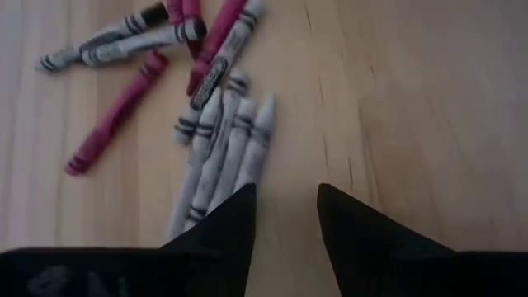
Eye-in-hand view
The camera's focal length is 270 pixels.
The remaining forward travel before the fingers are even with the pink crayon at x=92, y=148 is 3.4 cm.
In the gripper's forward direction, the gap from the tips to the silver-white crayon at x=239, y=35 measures 4.4 cm.
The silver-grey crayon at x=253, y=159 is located 2.2 cm from the end effector's fingertips.
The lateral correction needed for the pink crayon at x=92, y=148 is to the left.
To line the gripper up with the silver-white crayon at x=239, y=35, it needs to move 2.3 cm left.
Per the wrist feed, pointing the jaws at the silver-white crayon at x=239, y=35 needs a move up.
